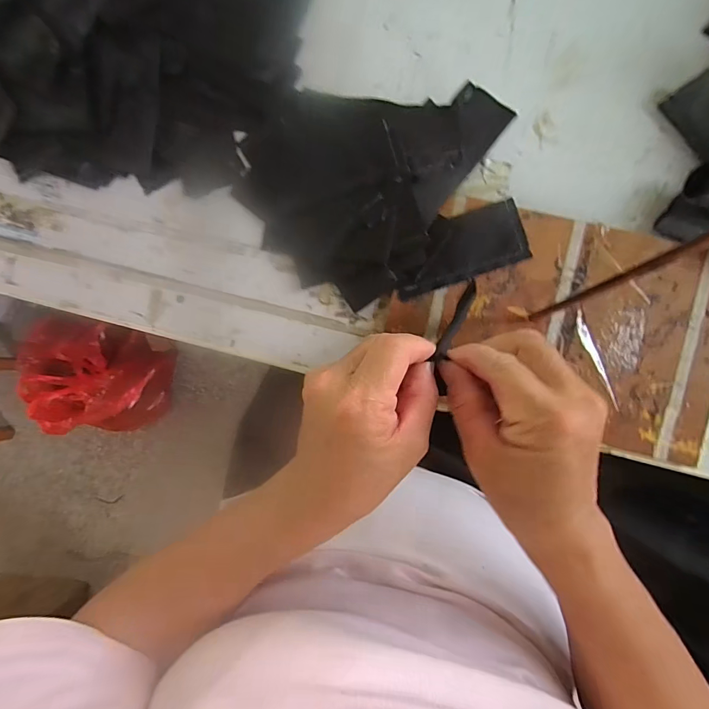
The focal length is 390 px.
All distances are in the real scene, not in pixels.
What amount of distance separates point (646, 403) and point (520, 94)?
0.287 m

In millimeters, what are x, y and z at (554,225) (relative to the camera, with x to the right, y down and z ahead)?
(168, -109, 329)

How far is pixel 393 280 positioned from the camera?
13.01 inches

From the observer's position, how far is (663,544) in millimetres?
693

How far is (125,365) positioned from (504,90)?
2.955 feet

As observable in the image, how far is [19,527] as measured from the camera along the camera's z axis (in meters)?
1.209

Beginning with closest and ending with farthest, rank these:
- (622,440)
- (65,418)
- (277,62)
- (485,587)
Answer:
1. (485,587)
2. (622,440)
3. (277,62)
4. (65,418)

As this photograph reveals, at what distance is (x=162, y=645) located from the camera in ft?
0.711

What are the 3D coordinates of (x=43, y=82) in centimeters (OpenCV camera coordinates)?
(-26.7, -23.3, 33.6)

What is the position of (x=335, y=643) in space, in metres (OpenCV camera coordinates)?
(-0.009, 0.146, 0.198)

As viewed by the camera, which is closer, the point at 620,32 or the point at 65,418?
the point at 620,32

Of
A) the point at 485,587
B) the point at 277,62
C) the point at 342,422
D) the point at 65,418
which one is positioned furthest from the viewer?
the point at 65,418

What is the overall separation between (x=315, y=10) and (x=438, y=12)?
0.370ft

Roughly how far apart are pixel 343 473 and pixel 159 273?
27.5cm

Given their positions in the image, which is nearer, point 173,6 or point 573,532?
point 573,532

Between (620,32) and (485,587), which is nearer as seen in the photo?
(485,587)

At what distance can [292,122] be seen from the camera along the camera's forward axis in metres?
0.350

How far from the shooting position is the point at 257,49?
35.3 cm

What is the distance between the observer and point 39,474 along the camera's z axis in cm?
114.5

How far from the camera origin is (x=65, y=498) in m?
1.149

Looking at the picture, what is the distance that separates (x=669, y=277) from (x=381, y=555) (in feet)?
1.042

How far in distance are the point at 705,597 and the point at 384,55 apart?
0.888 metres

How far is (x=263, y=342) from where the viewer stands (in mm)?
349
